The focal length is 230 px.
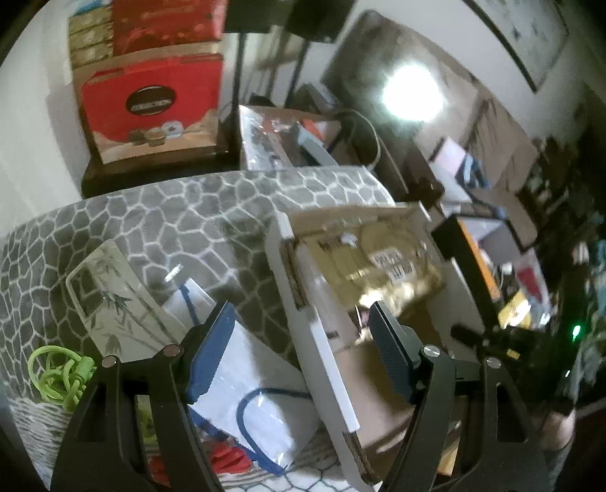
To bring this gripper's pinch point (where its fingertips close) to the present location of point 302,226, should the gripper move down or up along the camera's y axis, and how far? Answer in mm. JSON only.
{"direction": "up", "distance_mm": 49}

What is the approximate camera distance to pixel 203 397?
5.68 inches

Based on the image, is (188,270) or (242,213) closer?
(188,270)

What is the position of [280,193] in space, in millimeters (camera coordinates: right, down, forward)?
(-25, -60, 272)

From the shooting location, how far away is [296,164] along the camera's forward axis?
1.803 ft

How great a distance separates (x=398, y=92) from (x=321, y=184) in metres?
0.436

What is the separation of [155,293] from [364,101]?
0.730 metres

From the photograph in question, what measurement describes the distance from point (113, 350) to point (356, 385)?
21.4 centimetres

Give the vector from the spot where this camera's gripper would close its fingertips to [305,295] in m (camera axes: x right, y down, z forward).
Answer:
(0.003, 0.001, 0.028)

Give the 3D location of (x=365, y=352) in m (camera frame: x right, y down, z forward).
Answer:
(0.061, 0.103, 0.199)

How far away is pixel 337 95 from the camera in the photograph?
794mm

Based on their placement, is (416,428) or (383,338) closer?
(416,428)

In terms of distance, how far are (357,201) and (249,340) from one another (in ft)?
0.732

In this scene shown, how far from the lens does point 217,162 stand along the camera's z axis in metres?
0.551

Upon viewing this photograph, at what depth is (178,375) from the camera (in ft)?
0.206

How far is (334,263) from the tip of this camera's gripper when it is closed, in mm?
55

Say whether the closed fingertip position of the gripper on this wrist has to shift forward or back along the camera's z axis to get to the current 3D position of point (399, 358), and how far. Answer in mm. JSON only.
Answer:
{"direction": "back", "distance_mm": 53}

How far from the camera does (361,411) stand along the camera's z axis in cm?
16.8

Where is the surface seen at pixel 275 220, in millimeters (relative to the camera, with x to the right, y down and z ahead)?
(-20, -18, 180)

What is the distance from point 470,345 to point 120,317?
1.088 ft

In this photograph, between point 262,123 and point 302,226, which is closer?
point 302,226

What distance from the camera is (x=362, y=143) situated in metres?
0.622

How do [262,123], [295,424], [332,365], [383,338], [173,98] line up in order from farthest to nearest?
[262,123], [173,98], [295,424], [332,365], [383,338]

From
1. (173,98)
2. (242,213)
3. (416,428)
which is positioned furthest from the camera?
(173,98)

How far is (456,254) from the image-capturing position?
28.6 centimetres

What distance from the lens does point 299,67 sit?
2.249ft

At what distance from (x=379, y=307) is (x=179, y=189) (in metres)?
0.236
